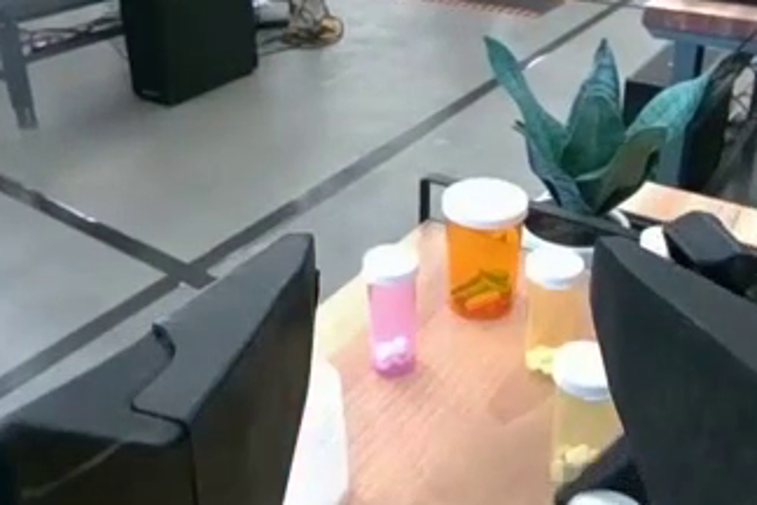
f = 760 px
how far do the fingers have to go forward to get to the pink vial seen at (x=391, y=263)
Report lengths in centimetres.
About 22.2 centimetres

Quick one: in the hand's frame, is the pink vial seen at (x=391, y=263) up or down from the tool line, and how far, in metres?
Down: 0.122 metres

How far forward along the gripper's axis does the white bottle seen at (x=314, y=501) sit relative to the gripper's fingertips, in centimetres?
About 13.7 centimetres

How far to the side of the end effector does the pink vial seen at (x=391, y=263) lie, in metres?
Left: 0.015 metres

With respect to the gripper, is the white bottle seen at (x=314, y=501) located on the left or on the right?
Left

